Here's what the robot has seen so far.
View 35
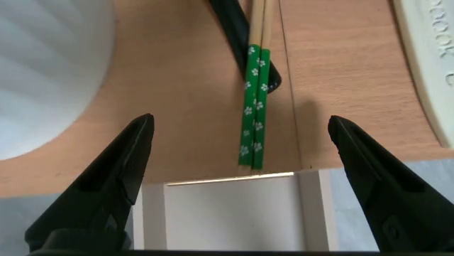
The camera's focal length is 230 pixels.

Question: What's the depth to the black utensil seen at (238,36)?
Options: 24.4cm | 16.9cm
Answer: 16.9cm

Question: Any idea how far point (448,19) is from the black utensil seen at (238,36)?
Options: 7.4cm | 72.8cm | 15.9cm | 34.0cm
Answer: 15.9cm

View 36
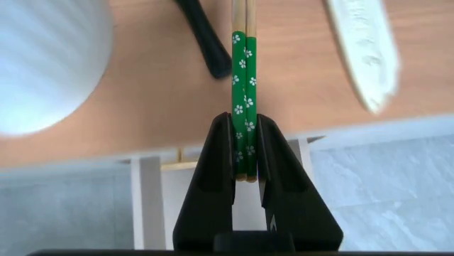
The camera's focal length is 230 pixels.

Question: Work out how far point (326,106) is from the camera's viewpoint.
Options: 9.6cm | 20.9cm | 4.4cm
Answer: 20.9cm

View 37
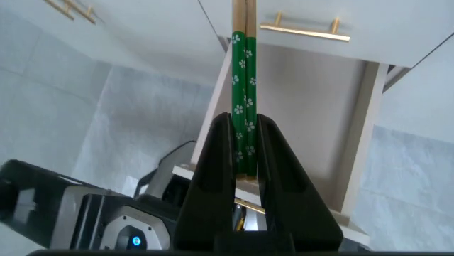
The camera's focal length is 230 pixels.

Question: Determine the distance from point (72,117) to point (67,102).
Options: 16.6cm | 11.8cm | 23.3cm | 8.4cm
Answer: 8.4cm

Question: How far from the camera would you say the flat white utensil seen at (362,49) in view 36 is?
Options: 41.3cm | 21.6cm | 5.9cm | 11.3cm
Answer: 21.6cm

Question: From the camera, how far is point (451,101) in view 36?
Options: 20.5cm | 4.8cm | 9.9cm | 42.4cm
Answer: 20.5cm

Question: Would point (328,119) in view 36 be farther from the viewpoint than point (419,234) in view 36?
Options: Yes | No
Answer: No

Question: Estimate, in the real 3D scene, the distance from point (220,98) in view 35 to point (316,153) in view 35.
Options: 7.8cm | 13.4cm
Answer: 7.8cm

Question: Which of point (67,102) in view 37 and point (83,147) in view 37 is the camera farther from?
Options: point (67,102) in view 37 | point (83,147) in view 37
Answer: point (83,147) in view 37

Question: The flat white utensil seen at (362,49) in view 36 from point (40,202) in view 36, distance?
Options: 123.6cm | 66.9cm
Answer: 123.6cm

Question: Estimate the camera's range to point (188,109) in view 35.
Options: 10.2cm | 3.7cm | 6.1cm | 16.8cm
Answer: 16.8cm

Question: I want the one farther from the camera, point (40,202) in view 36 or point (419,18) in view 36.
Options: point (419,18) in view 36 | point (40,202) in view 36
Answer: point (40,202) in view 36

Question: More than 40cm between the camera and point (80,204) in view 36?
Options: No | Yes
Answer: Yes

